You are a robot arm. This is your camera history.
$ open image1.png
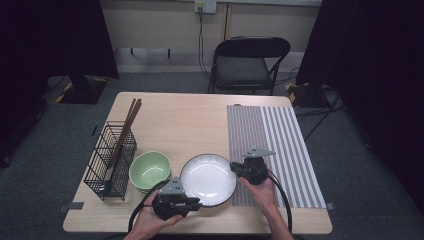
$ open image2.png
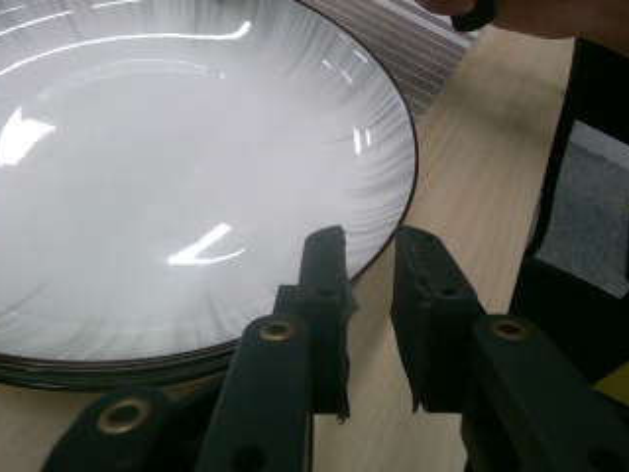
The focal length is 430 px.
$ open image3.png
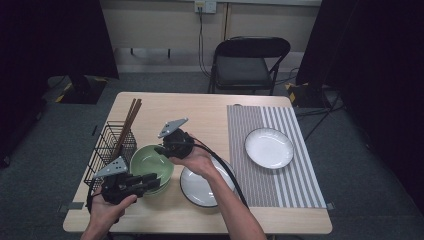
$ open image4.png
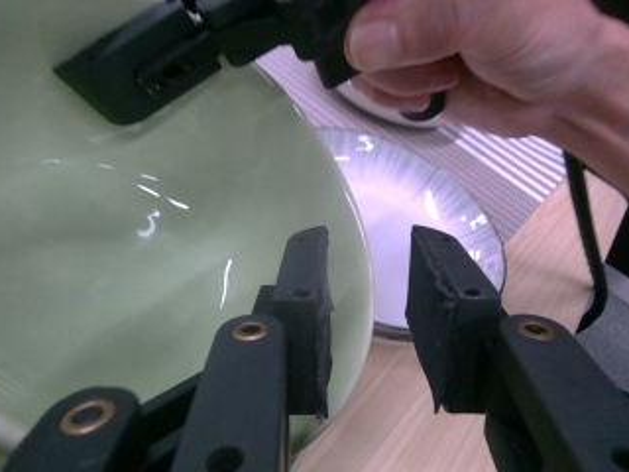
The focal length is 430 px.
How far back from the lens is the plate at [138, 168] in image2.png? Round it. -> It's roughly 0.17 m from the lens.
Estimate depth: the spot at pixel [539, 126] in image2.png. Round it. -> 0.27 m.
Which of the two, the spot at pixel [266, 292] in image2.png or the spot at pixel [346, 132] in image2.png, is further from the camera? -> The spot at pixel [346, 132] in image2.png is more distant.
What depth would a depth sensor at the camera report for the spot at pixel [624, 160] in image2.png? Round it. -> The camera is 1.43 m from the spot at pixel [624, 160] in image2.png.
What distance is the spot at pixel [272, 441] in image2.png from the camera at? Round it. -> Depth: 0.05 m.
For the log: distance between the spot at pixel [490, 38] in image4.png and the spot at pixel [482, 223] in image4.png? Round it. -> About 0.19 m apart.
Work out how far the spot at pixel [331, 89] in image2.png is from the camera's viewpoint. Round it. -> The camera is 0.20 m from the spot at pixel [331, 89] in image2.png.
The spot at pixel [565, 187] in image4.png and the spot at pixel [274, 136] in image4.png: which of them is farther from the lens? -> The spot at pixel [565, 187] in image4.png is deeper.
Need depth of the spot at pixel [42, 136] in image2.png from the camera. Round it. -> Approximately 0.16 m.
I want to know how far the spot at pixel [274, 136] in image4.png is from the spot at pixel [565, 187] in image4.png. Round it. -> The distance is about 0.44 m.
